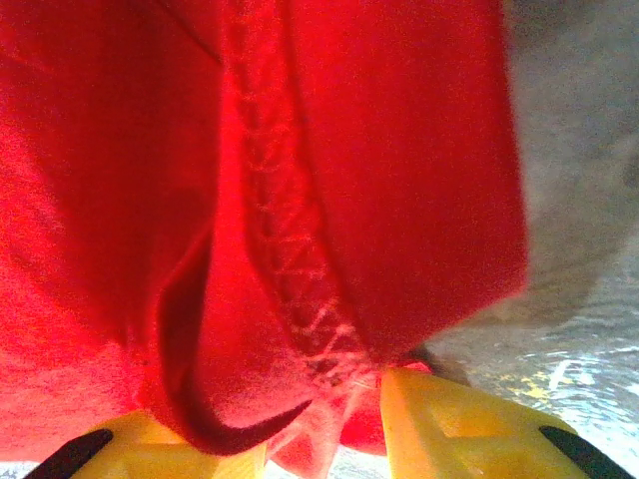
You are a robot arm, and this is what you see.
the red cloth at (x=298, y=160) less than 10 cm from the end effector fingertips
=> Yep
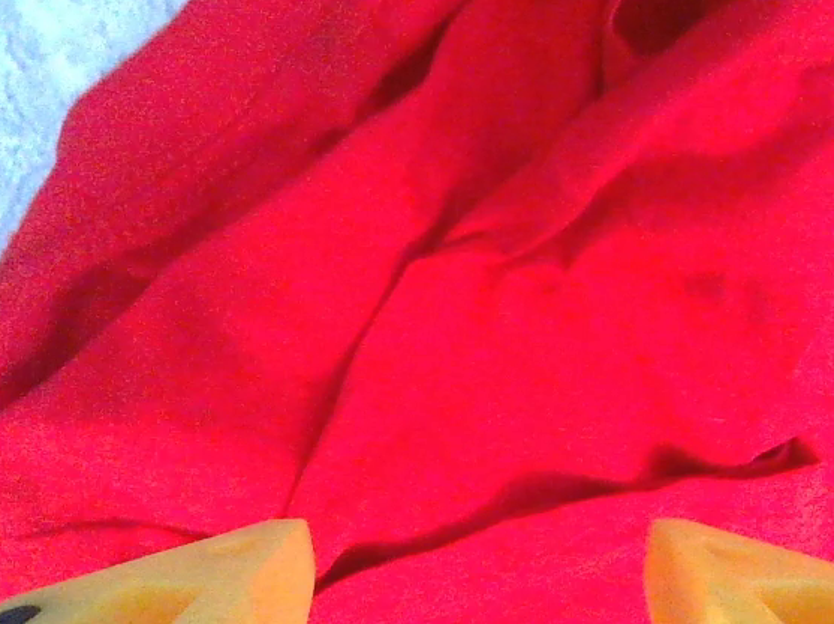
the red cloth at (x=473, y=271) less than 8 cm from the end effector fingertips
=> Yep
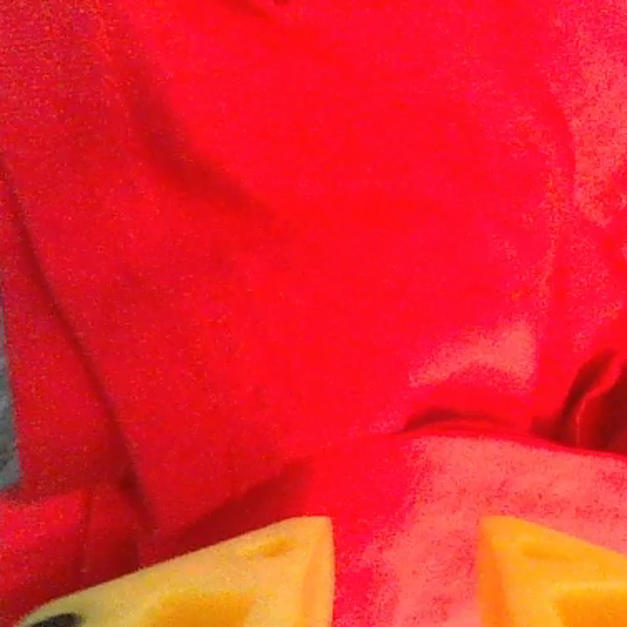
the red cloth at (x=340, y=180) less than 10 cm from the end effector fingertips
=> Yep
